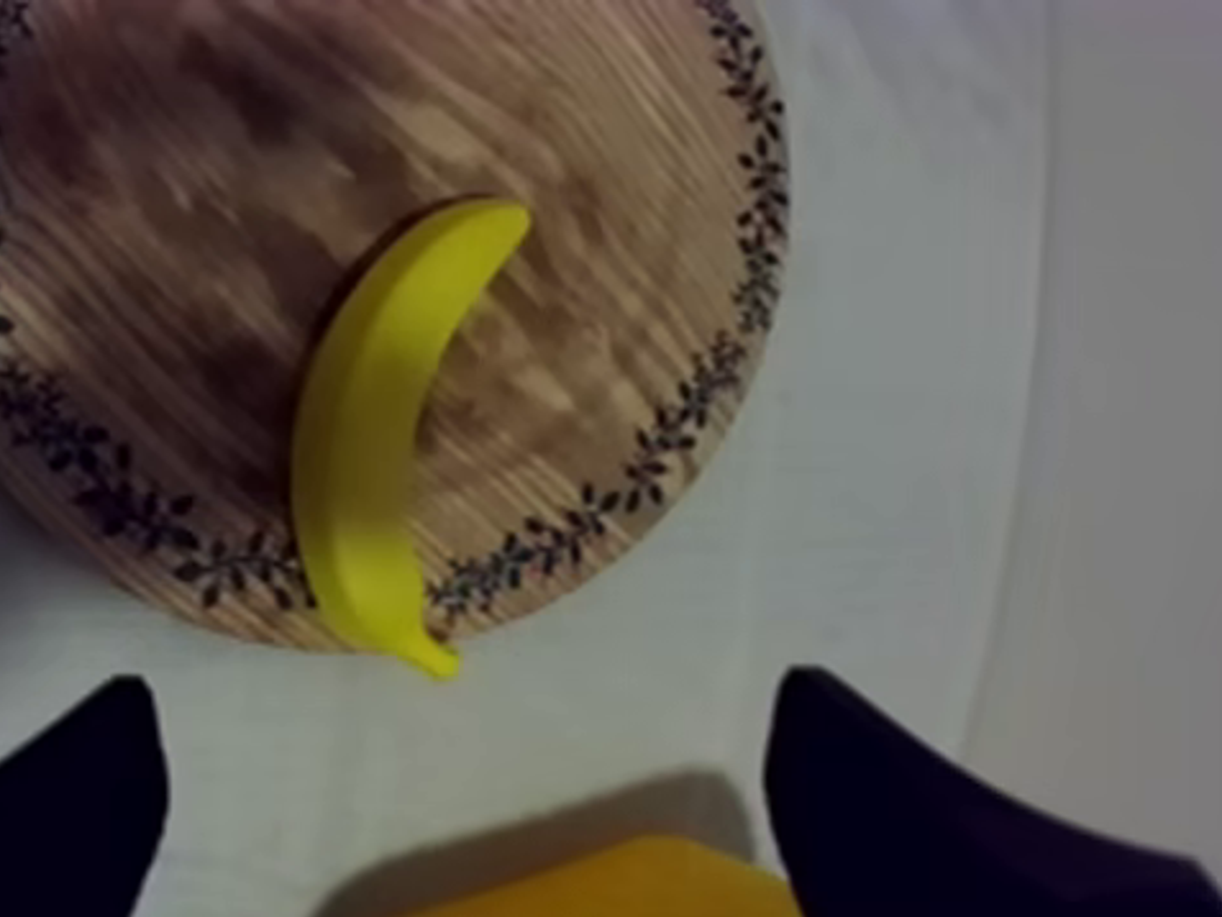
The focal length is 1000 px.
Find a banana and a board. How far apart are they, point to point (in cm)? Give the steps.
Banana: pixel (375, 436), depth ≈ 26.5 cm
Board: pixel (131, 231), depth ≈ 25.5 cm
Difference across the image ≈ 8.9 cm
Depth difference = 26.5 - 25.5 = 1.0 cm
Total distance = sqrt(difference across the image^2 + depth difference^2) = sqrt(8.9^2 + 1.0^2) = 9.0 cm
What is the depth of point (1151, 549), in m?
0.43
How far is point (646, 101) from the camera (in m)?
0.32
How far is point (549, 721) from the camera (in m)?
0.36
